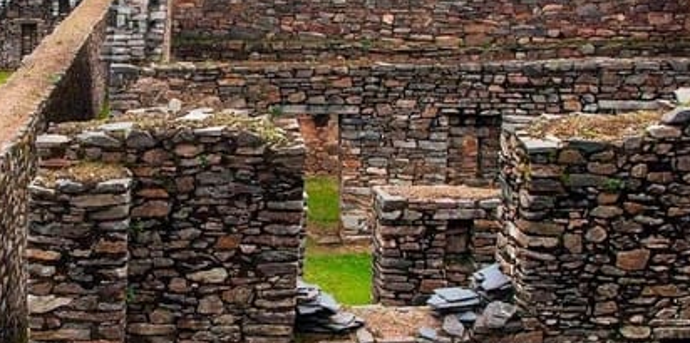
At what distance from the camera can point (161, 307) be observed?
31.2 feet

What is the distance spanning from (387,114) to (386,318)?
327 inches

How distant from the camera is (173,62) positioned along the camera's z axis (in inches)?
757

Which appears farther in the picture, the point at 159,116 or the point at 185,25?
the point at 185,25

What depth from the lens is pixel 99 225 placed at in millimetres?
9065

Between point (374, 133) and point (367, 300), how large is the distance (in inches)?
138

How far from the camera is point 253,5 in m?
22.4

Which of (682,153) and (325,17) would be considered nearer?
(682,153)

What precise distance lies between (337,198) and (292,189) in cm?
912

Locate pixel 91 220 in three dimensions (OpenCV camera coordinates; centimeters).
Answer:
(-156, 30, 905)

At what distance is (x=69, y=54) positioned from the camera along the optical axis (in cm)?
2182

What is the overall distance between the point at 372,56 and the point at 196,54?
260 centimetres

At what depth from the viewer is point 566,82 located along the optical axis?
18.0 meters

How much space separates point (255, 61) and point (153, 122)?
12.3m

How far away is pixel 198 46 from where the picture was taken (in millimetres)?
22112

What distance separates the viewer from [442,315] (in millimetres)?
9873

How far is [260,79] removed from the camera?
17775mm

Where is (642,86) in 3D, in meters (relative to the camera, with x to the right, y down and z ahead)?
(3.52, -1.01, 18.10)

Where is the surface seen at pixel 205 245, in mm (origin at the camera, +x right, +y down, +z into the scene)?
(-893, 470, 9439)

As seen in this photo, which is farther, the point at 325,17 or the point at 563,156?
the point at 325,17

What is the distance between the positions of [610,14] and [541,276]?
553 inches
